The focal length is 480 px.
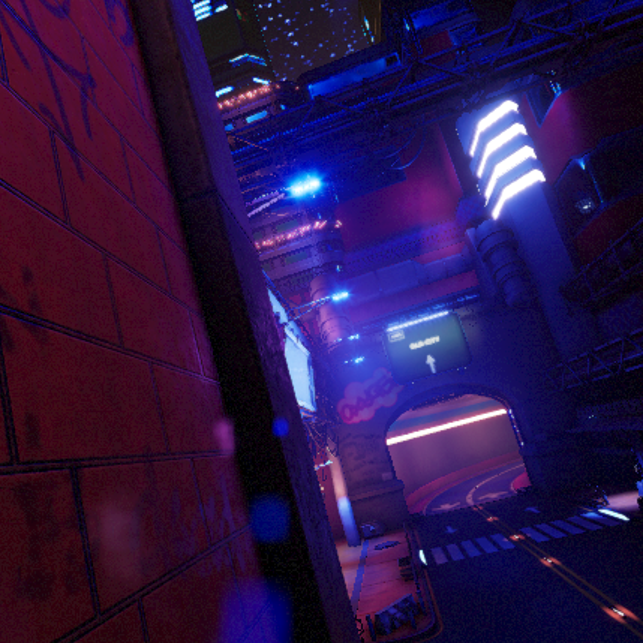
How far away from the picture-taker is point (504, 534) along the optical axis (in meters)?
33.3

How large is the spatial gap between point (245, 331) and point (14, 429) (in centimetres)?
219

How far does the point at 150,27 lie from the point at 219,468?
3.70 m

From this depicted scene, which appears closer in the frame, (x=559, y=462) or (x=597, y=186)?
(x=597, y=186)

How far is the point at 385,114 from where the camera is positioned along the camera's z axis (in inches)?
1009

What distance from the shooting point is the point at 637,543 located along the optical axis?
25071 mm

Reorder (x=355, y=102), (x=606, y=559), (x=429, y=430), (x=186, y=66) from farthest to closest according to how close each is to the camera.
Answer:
(x=429, y=430)
(x=355, y=102)
(x=606, y=559)
(x=186, y=66)

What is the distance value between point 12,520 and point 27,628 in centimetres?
28

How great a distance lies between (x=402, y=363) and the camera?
47.3 metres

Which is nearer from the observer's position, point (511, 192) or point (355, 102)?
point (511, 192)

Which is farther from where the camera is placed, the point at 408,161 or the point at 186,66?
the point at 408,161

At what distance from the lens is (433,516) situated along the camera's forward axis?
154ft

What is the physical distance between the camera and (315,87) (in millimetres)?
69622

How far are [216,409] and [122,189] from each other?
1.45 metres

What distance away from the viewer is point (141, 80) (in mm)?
3883

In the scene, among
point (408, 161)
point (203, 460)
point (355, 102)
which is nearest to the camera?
point (203, 460)

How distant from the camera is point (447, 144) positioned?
5921 centimetres

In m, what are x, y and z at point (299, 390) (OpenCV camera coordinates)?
(-1.07, 3.19, 21.30)

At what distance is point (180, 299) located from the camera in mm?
3125

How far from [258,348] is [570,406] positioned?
48123 millimetres

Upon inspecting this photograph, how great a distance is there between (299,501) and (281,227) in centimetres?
6298

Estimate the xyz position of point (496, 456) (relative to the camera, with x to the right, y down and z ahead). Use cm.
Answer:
(2834, 2242, 7847)

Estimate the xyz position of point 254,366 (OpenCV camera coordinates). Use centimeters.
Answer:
(-49, 34, 338)
